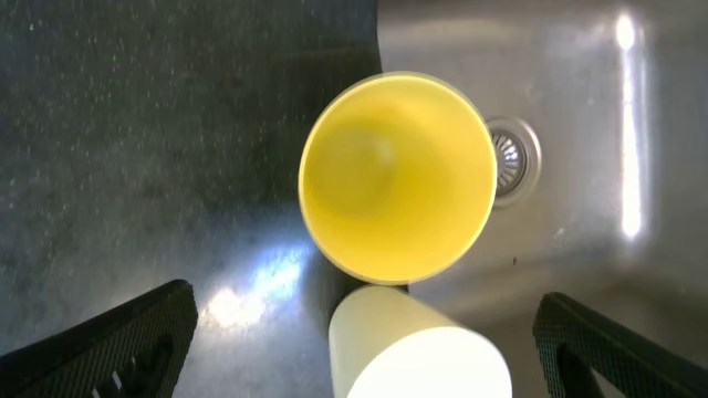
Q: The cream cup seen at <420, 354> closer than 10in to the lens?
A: Yep
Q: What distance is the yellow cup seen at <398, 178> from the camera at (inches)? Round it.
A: 8
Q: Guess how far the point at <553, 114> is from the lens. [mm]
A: 399
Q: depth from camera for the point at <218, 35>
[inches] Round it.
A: 7
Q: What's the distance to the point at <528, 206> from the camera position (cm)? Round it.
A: 40
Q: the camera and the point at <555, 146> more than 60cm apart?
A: Nope
